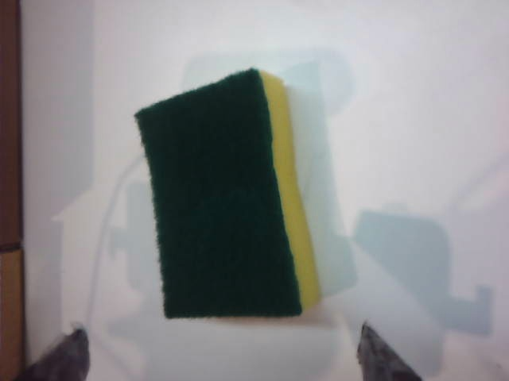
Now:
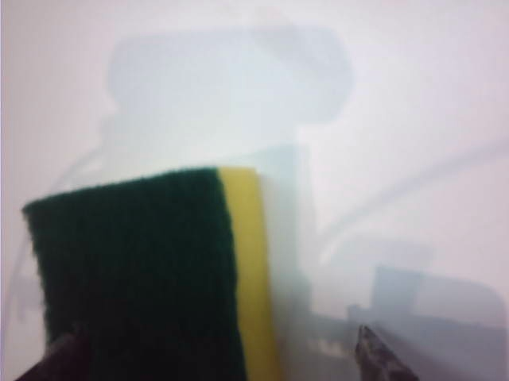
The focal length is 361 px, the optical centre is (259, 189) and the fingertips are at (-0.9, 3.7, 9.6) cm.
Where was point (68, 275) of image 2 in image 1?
[166, 156]
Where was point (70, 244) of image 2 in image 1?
[167, 134]
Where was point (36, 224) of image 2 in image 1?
[143, 124]
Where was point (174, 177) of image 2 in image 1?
[232, 78]
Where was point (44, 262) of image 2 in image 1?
[149, 149]
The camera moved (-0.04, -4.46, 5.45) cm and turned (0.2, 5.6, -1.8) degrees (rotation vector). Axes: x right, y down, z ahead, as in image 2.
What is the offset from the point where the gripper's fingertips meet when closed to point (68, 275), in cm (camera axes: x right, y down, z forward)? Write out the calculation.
In image 1: (166, 156)
Lens distortion: small
Corrected for the turn = (166, 156) rotated by (-0.2, -5.6, 1.8) degrees = (128, 153)
Disparity in y = 153 − 275 = -122 px
Pixels from centre = 153 − 189 = -36 px
Depth = (focal length × move down − pixels from centre × move ahead) / disparity = (361 × (-4.46) − (-36) × 5.45) / (-122) = (-1610.06 − (-196.2)) / (-122) = -1413.86 / (-122) = 11.6 cm
Right of the camera = (x − centre x) × depth / focal length = (68 − 259) × 11.6 / 361 = -6.1 cm
Down from the camera = (y − centre y) × depth / focal length = (275 − 189) × 11.6 / 361 = 2.8 cm
From the fingertips = (right, down, depth) − fingertips = (-6.1, 2.8, 11.6) − (-0.9, 3.7, 9.6) = (-5.2, -0.9, 2.0) cm
Between the fingers? no
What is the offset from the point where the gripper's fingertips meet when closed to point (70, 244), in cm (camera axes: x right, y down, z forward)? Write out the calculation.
In image 1: (167, 134)
Lens distortion: small
Corrected for the turn = (167, 134) rotated by (-0.2, -5.6, 1.8) degrees = (130, 130)
Disparity in y = 130 − 244 = -114 px
Pixels from centre = 130 − 189 = -59 px
Depth = (focal length × move down − pixels from centre × move ahead) / disparity = (361 × (-4.46) − (-59) × 5.45) / (-114) = (-1610.06 − (-321.55)) / (-114) = -1288.51 / (-114) = 11.3 cm
Right of the camera = (x − centre x) × depth / focal length = (70 − 259) × 11.3 / 361 = -5.9 cm
Down from the camera = (y − centre y) × depth / focal length = (244 − 189) × 11.3 / 361 = 1.7 cm
From the fingertips = (right, down, depth) − fingertips = (-5.9, 1.7, 11.3) − (-0.9, 3.7, 9.6) = (-5.0, -2.0, 1.7) cm
Between the fingers? no
